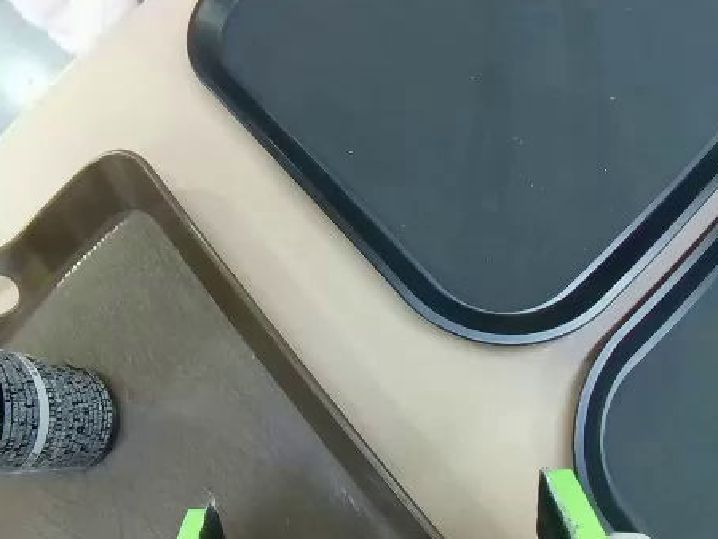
Input: what depth is the point at (67, 106) at
I need it in inches.
Output: 12.0in
Input: Work out how far the point at (268, 343) is from the camera's viewpoint. I need it in inches.
Output: 9.8in
Input: How far does the camera sit from the point at (99, 47)? I need it in inches.
Output: 12.2in
Input: What depth would a depth sensor at the camera report for the point at (372, 27)? I need it in inches.
Output: 11.0in
